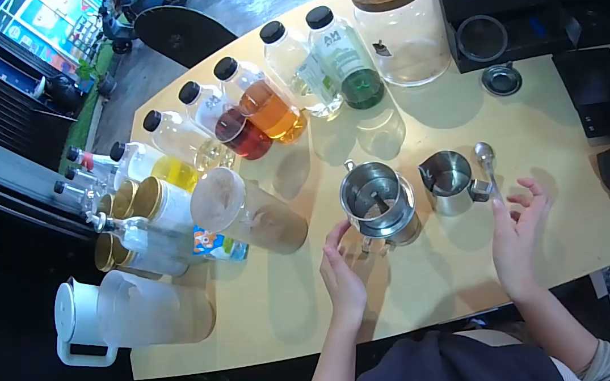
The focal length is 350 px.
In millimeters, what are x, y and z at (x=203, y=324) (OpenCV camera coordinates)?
(-221, 263, 662)

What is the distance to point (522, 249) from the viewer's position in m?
0.35

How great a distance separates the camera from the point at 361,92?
2.090 feet

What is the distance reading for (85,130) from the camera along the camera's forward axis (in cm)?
423.6

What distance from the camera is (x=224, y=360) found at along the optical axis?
630 mm

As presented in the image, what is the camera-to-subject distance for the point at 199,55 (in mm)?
1111

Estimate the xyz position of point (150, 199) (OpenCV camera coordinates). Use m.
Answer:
(-0.298, 0.009, 0.621)

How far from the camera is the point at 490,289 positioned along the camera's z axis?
0.43 meters

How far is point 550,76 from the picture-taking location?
48.8cm

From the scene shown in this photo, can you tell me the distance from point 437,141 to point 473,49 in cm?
20.9

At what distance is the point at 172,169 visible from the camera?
2.543ft

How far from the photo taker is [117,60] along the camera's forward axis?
455.3 centimetres

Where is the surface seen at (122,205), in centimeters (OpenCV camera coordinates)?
(-40.0, 1.8, 68.2)
